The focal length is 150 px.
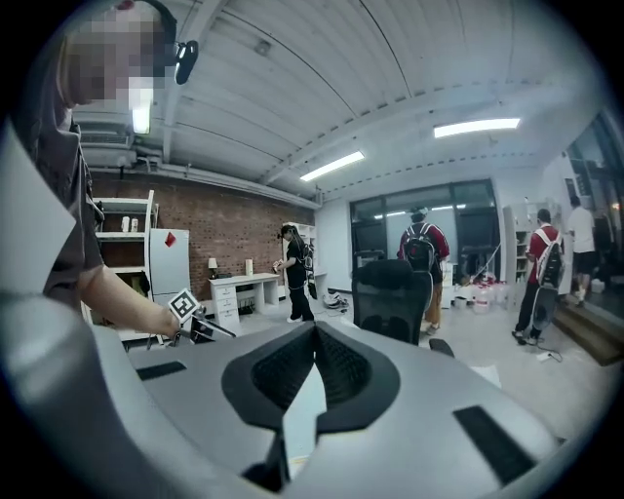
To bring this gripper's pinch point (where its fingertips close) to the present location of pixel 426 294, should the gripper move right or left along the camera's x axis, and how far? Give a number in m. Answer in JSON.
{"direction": "right", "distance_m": 0.692}

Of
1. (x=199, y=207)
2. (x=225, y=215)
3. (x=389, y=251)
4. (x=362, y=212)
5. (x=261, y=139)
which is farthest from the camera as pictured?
(x=362, y=212)

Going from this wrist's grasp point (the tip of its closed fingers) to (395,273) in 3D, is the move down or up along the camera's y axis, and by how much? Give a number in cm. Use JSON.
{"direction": "down", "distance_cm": 9.2}

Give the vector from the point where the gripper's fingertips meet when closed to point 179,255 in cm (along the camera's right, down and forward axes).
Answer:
(-183.3, 1.7, 147.3)

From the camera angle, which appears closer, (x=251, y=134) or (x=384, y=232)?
(x=251, y=134)

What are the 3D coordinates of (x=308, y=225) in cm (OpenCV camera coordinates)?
(-19.4, -69.7, 403.6)

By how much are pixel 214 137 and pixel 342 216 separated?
3373 mm

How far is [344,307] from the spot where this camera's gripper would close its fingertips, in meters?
3.01

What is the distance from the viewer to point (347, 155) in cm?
191.7

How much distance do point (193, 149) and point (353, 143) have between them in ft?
8.80

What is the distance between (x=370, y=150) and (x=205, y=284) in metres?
3.85

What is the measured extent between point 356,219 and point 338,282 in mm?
1849

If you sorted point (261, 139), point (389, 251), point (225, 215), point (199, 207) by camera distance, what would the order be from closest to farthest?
point (261, 139) → point (199, 207) → point (225, 215) → point (389, 251)

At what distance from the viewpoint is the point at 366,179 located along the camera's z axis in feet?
11.13

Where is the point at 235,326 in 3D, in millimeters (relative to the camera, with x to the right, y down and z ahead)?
(-1315, 1254, 2086)

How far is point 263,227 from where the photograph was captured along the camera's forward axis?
329.1 cm

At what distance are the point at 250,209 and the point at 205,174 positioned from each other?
118.5 centimetres

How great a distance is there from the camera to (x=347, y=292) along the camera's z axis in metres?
3.84

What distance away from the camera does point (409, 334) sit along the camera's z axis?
74.6cm

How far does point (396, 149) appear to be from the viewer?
6.989 feet

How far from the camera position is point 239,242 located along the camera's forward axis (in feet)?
9.33

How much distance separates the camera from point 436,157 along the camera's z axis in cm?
212.1

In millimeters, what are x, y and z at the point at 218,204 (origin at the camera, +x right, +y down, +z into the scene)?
(-1892, -912, 2510)

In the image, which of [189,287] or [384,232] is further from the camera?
[384,232]

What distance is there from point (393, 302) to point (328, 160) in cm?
271.6

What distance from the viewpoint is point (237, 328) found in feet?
6.69
